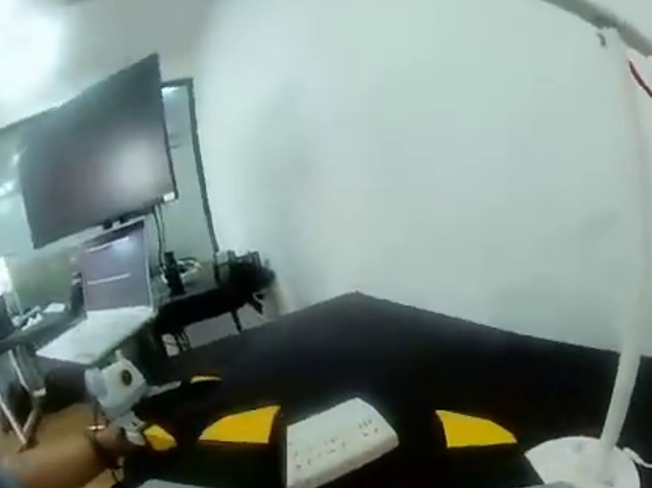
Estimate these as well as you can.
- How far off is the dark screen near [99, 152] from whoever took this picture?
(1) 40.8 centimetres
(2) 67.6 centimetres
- (2) 67.6 centimetres
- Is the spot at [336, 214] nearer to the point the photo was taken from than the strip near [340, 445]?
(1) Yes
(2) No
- (2) No
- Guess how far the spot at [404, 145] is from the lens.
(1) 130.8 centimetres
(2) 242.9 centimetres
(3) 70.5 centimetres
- (3) 70.5 centimetres
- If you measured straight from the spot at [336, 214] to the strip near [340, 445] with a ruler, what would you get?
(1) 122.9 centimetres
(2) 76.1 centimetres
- (2) 76.1 centimetres
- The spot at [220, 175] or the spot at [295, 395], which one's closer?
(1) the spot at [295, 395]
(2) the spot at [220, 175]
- (1) the spot at [295, 395]
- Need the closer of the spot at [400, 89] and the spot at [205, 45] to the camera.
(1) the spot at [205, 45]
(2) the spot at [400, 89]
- (2) the spot at [400, 89]
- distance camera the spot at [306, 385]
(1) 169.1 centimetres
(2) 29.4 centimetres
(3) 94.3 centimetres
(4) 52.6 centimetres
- (4) 52.6 centimetres
